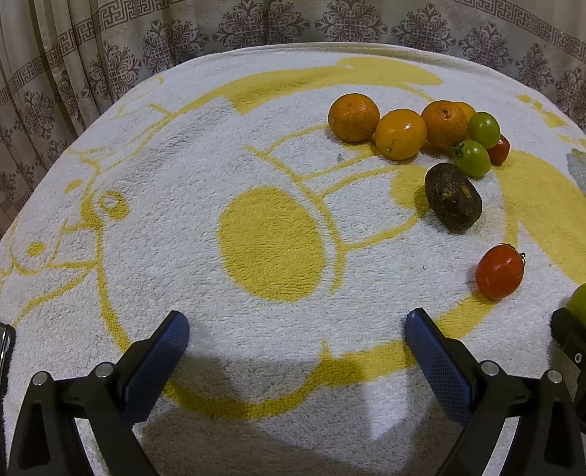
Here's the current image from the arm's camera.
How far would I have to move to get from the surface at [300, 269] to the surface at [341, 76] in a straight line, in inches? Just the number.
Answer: 10.1
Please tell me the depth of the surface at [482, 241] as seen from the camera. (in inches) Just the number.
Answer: 5.1
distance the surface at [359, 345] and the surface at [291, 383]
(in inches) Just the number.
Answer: 1.3
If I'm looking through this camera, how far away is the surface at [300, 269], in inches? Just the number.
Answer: 5.0
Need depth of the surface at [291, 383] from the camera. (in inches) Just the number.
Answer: 3.8
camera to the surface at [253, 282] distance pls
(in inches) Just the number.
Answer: 4.8
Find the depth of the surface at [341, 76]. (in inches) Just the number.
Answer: 10.7
